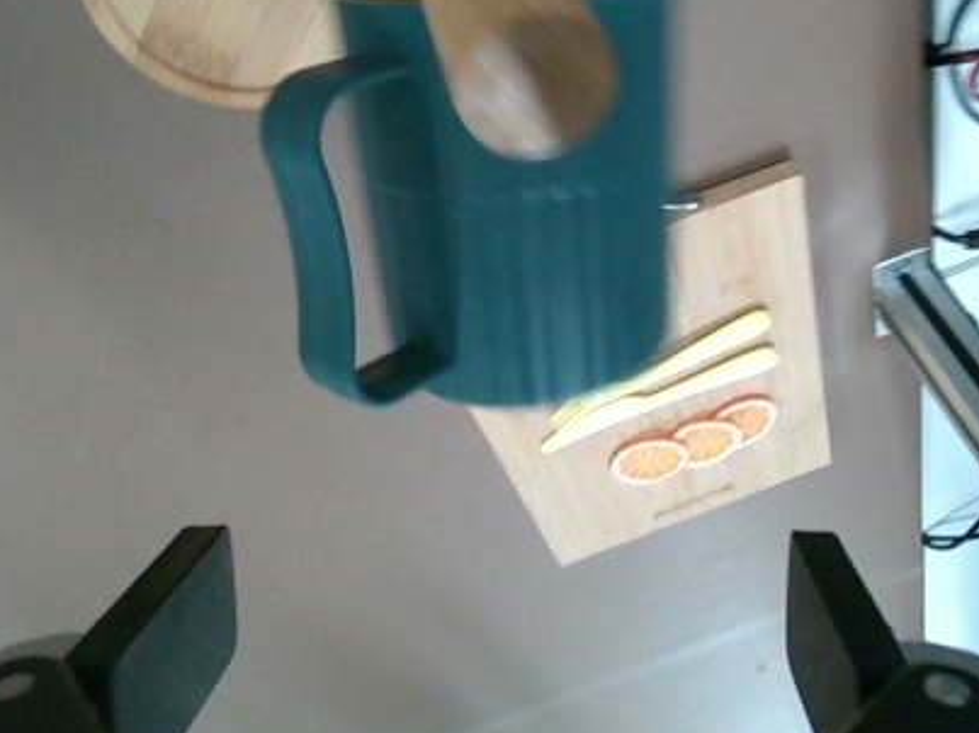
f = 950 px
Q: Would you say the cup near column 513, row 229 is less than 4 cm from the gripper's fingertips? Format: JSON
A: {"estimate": false}
